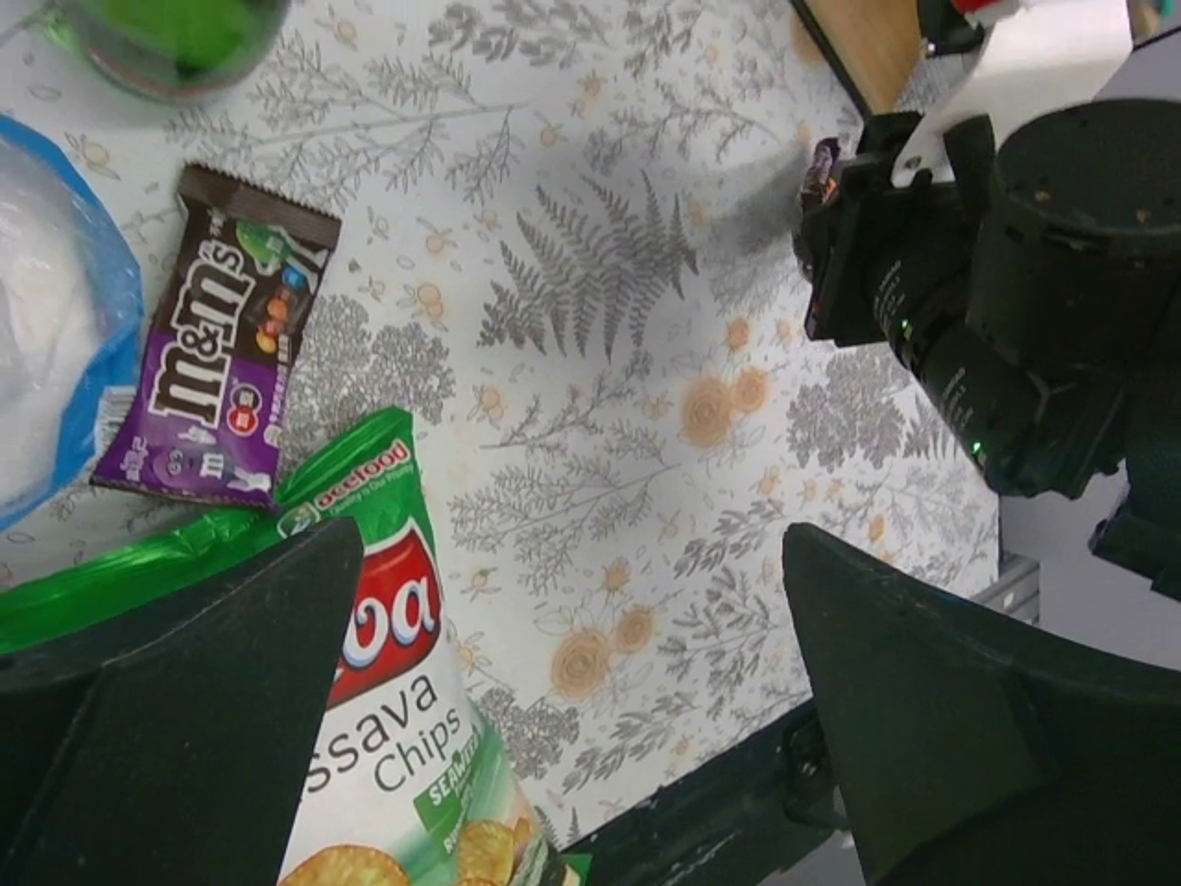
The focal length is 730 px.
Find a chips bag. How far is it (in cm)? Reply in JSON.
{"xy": [416, 802], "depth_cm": 27.0}
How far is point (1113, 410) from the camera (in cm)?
21.0
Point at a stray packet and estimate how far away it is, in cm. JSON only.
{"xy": [198, 438], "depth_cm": 26.4}
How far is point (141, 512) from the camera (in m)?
0.286
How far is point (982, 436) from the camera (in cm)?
23.9
